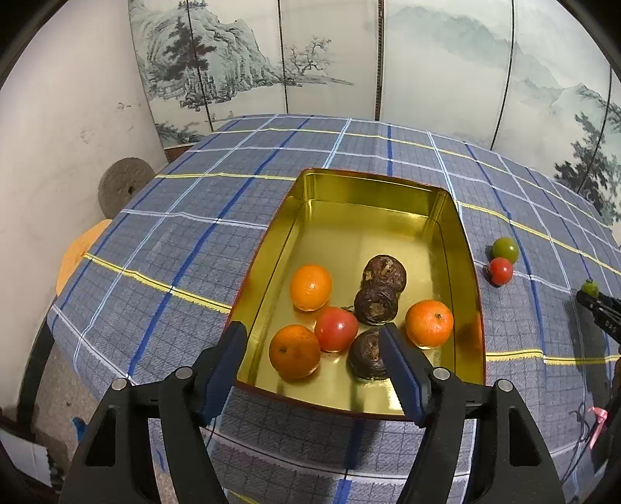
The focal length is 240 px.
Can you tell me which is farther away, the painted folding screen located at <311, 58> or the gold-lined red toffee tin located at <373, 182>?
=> The painted folding screen.
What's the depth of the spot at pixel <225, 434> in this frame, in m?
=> Around 0.137 m.
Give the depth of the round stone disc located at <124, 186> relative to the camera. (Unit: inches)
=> Around 43.5 in.
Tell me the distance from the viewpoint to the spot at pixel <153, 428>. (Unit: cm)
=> Around 13.0 cm.
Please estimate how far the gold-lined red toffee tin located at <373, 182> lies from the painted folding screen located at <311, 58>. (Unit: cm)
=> Around 90.8 cm.
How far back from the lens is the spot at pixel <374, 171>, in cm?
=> Around 35.1 cm.
